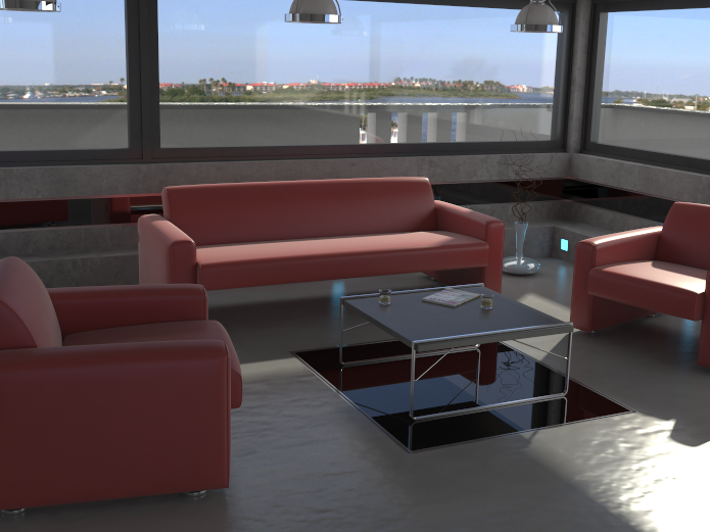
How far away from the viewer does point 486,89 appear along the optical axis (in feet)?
28.4

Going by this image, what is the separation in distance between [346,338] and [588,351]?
161cm

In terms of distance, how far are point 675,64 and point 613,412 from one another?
417 cm

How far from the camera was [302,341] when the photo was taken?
6043 millimetres

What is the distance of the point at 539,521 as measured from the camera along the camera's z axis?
378cm

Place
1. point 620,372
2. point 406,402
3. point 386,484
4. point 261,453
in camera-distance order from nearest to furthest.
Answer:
point 386,484 < point 261,453 < point 406,402 < point 620,372

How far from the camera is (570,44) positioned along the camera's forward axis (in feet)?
29.1

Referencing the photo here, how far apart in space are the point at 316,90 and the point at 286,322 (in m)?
2.44

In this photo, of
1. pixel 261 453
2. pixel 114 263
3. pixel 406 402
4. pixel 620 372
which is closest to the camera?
pixel 261 453

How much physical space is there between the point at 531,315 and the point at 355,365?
114 cm

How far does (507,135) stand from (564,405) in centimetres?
436

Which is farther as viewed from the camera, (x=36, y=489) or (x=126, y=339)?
(x=126, y=339)

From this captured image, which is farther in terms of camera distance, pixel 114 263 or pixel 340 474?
pixel 114 263

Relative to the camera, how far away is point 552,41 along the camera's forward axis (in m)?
8.84

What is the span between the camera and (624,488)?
13.4ft

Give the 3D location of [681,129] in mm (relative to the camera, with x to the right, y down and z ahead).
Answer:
(2879, -1206, 7915)

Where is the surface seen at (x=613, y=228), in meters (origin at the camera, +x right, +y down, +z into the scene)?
(2.45, -0.36, 8.55)

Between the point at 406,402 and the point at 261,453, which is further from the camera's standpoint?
the point at 406,402

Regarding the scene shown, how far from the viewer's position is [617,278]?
19.4 feet

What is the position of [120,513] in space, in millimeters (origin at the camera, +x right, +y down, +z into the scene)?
(-968, 1018, 3774)

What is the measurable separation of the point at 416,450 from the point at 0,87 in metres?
4.47

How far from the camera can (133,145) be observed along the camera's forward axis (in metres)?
7.33

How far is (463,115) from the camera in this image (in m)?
8.61
